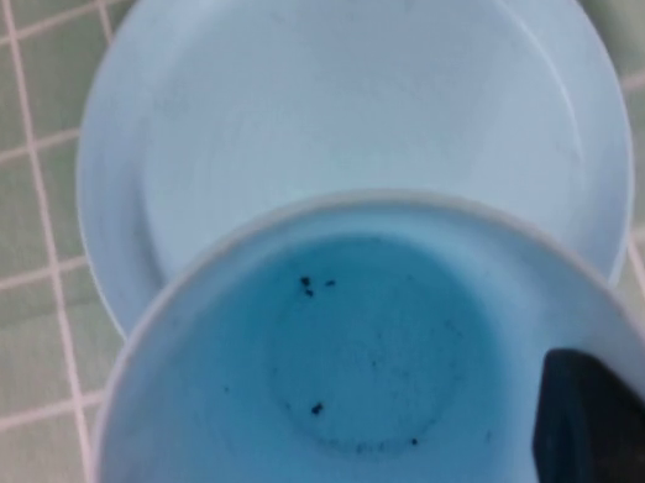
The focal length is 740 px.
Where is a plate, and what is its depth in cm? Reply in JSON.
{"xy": [342, 42], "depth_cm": 29.3}
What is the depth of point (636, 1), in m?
0.287
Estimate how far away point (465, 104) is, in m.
0.279
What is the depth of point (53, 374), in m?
0.291
